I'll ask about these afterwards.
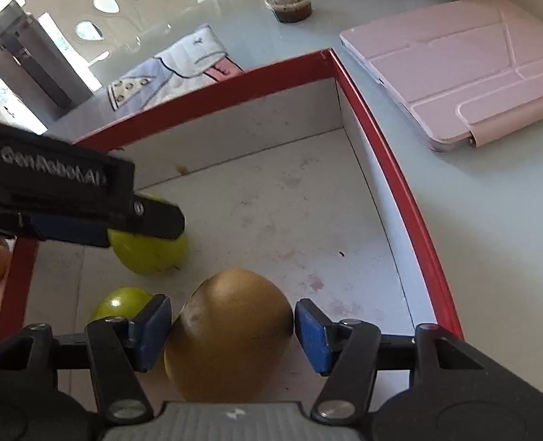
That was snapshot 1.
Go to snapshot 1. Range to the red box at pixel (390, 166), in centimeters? 14.5cm
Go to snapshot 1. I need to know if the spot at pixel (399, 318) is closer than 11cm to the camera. no
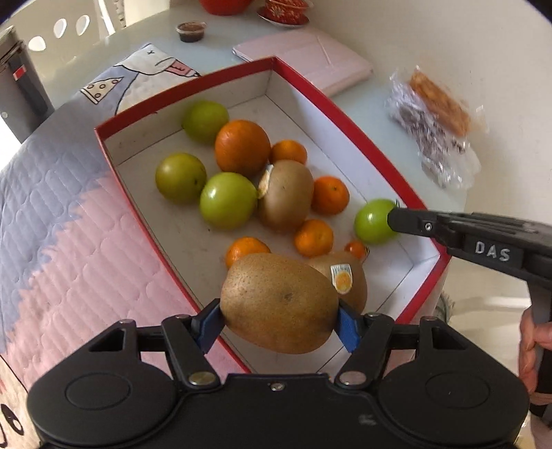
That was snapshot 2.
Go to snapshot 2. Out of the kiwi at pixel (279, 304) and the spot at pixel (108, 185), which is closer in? the kiwi at pixel (279, 304)
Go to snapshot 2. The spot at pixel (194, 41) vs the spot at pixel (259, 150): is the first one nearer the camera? no
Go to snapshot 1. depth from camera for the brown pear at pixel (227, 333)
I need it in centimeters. 11.3cm
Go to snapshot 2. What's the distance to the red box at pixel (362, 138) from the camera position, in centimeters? 23.8cm
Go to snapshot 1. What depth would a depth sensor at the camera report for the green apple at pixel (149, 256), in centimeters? 19.4cm
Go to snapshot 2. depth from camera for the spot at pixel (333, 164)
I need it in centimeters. 29.4cm
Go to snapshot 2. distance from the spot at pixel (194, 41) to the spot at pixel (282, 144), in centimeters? 33.3cm
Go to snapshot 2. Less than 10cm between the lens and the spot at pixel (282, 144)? no
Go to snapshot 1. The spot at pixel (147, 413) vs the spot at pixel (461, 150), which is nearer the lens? the spot at pixel (147, 413)
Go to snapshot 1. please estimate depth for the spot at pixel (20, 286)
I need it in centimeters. 17.5cm
